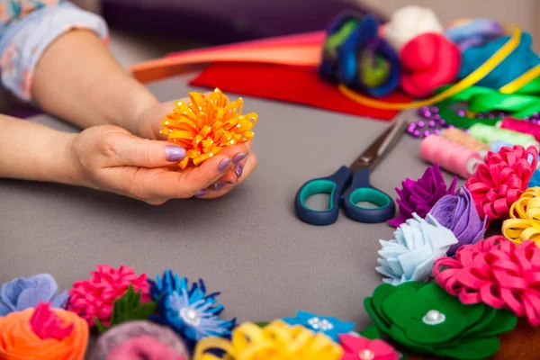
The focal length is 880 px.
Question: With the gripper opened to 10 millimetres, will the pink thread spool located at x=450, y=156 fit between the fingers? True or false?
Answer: False

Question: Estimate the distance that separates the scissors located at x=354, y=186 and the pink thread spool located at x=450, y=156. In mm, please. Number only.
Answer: 95

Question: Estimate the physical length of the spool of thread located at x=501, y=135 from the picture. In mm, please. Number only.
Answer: 62

